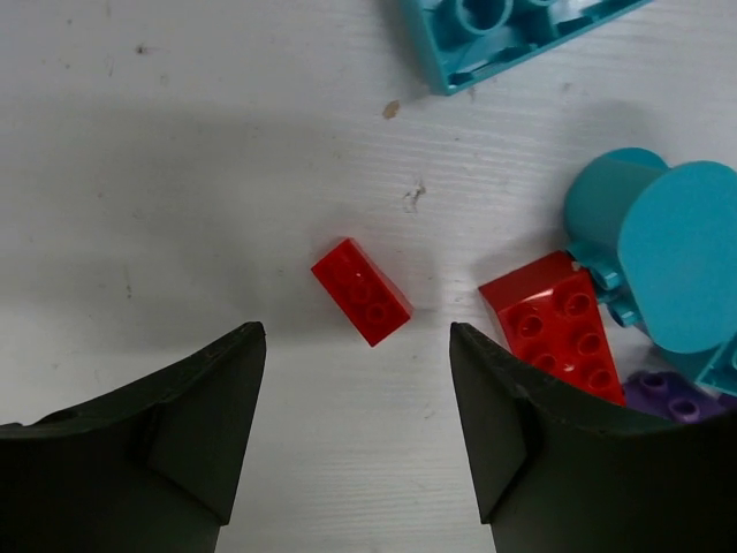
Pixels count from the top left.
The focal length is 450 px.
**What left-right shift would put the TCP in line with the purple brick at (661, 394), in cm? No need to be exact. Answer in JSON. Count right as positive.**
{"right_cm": 12}

